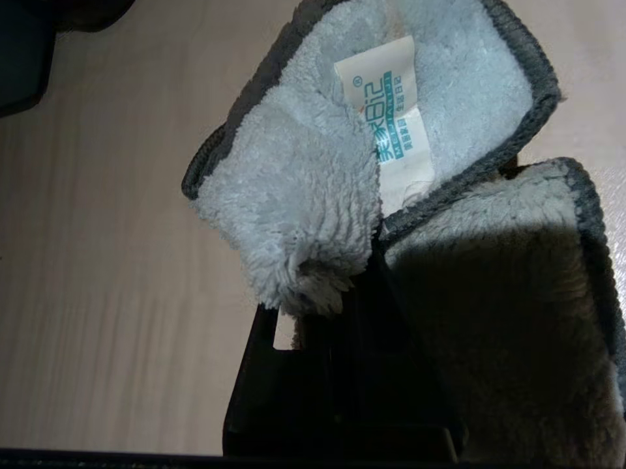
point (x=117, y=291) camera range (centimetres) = 19.2
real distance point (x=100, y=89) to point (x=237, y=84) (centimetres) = 9.0
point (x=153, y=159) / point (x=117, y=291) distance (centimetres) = 6.4
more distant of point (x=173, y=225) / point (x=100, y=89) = point (x=100, y=89)
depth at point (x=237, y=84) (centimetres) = 18.6
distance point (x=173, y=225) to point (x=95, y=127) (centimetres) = 8.1
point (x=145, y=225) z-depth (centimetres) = 19.2
